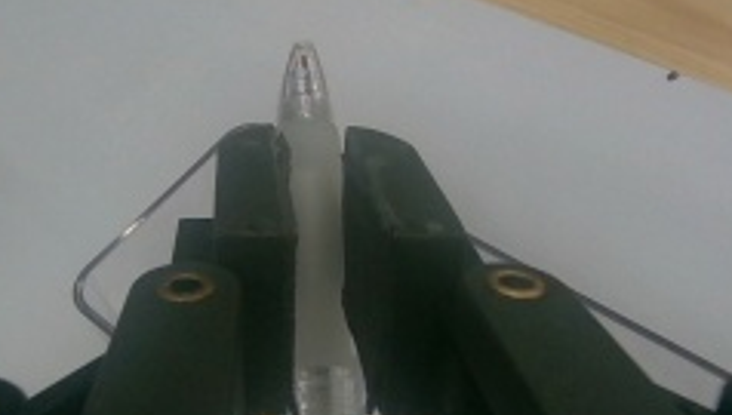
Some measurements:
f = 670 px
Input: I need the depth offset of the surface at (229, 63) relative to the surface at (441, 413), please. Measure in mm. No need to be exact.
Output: 241 mm
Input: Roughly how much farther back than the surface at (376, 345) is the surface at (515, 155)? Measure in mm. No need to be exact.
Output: 205 mm
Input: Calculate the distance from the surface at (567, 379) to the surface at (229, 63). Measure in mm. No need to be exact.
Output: 290 mm
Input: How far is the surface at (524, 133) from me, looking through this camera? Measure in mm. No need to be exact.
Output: 295 mm
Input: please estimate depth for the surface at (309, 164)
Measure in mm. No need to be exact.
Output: 102 mm
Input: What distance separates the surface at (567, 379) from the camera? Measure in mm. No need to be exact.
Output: 63 mm
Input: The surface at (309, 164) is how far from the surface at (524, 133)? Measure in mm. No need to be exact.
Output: 209 mm
